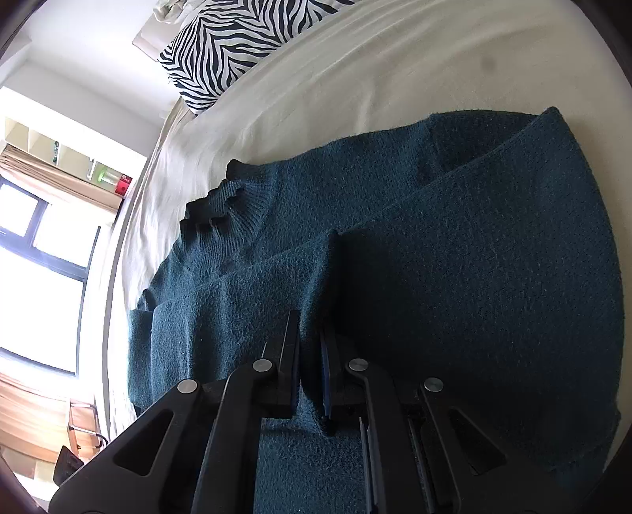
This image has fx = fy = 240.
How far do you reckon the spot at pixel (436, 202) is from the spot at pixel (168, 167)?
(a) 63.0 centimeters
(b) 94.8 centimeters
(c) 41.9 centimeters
a
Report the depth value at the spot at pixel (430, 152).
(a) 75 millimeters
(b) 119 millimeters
b
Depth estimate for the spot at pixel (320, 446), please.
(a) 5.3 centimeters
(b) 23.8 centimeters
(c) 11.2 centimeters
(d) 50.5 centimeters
c
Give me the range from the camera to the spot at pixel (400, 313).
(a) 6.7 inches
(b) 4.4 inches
b
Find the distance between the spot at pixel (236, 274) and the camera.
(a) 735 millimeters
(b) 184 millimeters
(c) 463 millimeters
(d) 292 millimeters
b
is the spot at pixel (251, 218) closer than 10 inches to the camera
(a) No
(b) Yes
b
